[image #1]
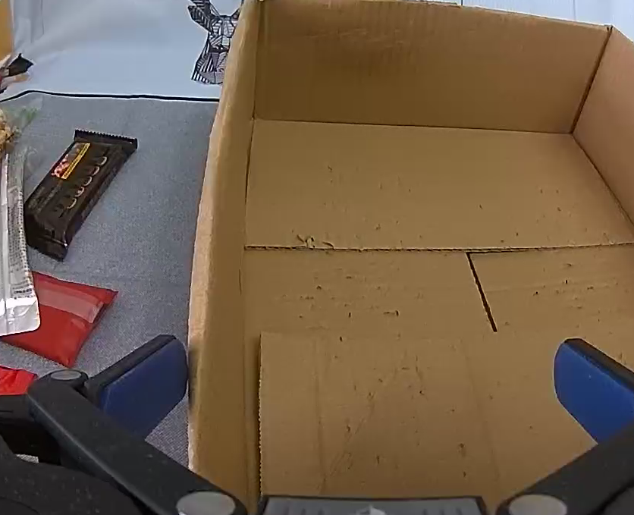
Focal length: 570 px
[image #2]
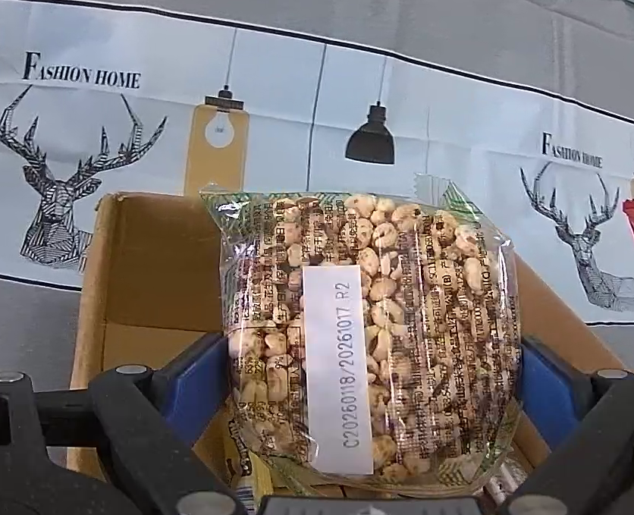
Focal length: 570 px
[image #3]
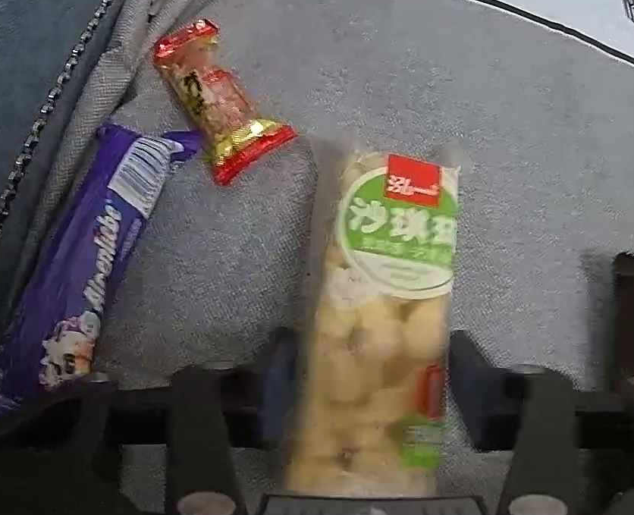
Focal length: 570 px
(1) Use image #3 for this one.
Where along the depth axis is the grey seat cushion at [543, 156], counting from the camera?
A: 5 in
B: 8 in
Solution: B
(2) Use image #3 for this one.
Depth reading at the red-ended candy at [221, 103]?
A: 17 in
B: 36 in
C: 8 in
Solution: C
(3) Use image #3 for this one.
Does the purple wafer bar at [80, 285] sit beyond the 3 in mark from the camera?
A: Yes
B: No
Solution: A
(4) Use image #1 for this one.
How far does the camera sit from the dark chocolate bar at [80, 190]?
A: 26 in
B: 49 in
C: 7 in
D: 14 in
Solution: D
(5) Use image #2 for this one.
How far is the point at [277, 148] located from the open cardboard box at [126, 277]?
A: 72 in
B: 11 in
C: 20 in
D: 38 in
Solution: B
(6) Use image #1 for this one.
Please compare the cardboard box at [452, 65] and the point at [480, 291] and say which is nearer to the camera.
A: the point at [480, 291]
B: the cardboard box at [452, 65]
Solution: A
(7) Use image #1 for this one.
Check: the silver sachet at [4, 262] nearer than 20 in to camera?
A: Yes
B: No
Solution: A
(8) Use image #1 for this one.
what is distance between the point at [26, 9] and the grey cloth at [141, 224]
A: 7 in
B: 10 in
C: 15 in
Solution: C
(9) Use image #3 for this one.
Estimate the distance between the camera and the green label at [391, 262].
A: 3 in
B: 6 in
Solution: B
